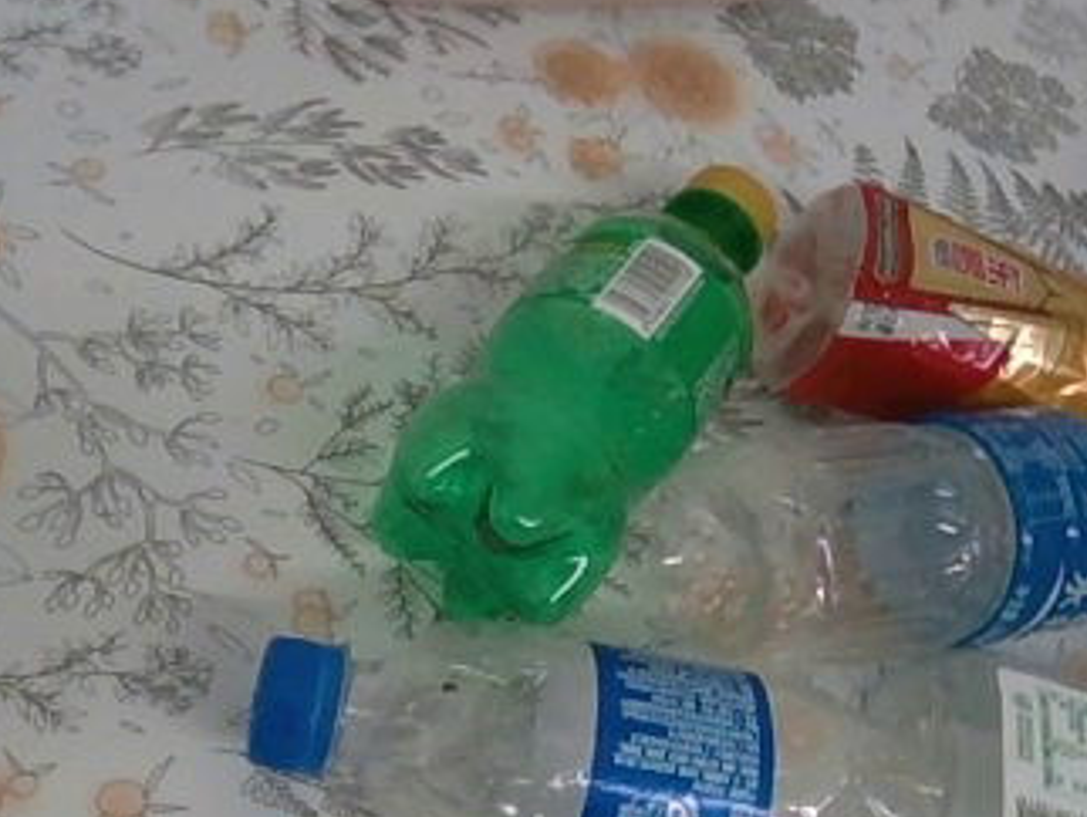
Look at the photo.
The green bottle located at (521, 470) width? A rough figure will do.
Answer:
Looks like 6 cm.
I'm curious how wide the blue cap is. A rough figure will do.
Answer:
It measures about 2 cm.
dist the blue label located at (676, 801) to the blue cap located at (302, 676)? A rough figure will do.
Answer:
~9 cm
